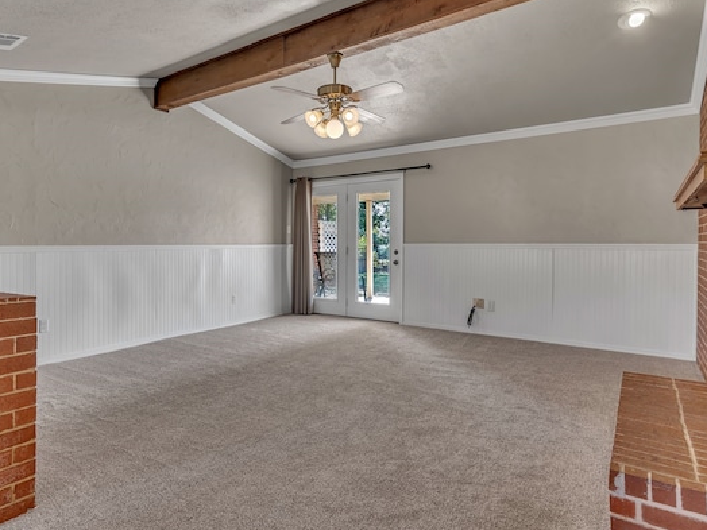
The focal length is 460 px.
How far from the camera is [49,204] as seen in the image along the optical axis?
4212mm

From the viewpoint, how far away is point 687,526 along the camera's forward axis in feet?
4.32

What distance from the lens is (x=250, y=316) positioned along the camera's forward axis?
253 inches

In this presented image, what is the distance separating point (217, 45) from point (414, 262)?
11.6 feet

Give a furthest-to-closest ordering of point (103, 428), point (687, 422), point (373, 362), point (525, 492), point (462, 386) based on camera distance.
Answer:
point (373, 362)
point (462, 386)
point (103, 428)
point (525, 492)
point (687, 422)

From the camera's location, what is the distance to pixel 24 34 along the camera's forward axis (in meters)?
3.24

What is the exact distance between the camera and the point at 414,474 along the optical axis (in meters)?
2.25

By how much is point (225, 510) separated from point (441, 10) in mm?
3120

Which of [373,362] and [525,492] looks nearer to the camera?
[525,492]

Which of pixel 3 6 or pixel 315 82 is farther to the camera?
pixel 315 82

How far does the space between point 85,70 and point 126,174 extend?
105 centimetres

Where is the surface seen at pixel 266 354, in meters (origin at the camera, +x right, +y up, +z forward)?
(-0.87, -0.89, 4.57)

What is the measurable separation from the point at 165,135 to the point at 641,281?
209 inches

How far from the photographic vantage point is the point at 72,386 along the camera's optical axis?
11.4 feet

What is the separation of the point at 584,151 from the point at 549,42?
66.3 inches

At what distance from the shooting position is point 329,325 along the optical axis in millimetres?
6133

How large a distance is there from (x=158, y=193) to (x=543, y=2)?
13.5 feet

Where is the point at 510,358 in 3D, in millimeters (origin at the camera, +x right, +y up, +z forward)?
(1510, -898, 4527)

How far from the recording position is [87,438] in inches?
101

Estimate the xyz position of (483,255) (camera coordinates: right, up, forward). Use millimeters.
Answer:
(1570, 115, 5662)

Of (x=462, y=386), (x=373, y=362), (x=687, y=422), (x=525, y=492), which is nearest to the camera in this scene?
(x=687, y=422)

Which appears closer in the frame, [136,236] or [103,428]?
[103,428]

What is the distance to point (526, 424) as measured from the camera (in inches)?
114
